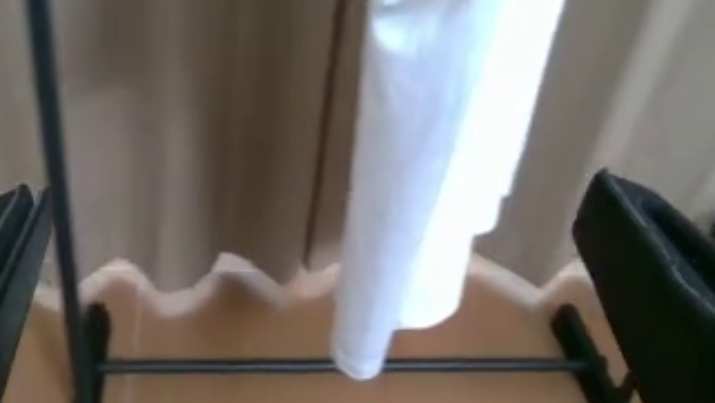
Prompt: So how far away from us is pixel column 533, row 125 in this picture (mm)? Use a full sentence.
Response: The depth of pixel column 533, row 125 is 1116 millimeters.

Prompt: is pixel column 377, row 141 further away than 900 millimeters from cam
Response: no

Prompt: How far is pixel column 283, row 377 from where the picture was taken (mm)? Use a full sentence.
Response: The image puts pixel column 283, row 377 at a depth of 1069 millimeters.

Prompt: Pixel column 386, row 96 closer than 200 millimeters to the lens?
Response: no

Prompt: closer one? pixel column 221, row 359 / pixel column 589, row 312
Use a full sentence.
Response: Comparing pixel column 221, row 359 and pixel column 589, row 312, the smaller distance from the camera belongs to pixel column 221, row 359.

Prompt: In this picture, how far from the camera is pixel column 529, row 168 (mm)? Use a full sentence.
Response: Measured from the camera, pixel column 529, row 168 is 1159 millimeters away.

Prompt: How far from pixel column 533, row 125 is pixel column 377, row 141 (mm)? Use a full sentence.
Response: The vector from pixel column 377, row 141 to pixel column 533, row 125 has a length of 623 millimeters.

